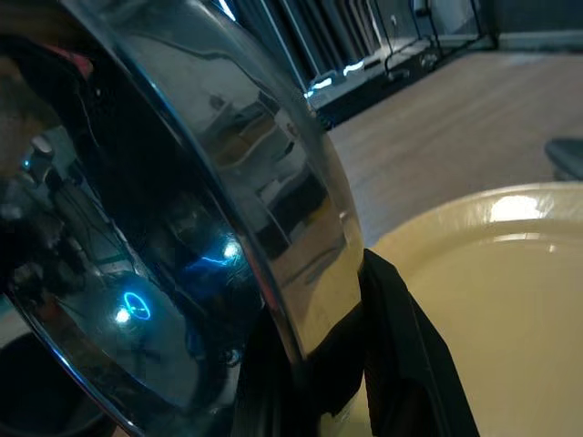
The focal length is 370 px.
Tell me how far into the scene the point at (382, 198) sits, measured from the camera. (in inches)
14.1 in
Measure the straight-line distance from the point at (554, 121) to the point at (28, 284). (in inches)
15.8 in
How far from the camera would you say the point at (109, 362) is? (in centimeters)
16.4 cm
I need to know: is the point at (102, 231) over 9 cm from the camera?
Yes
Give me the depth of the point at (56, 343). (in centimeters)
16.5 cm
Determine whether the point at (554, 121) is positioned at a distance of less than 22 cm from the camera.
No
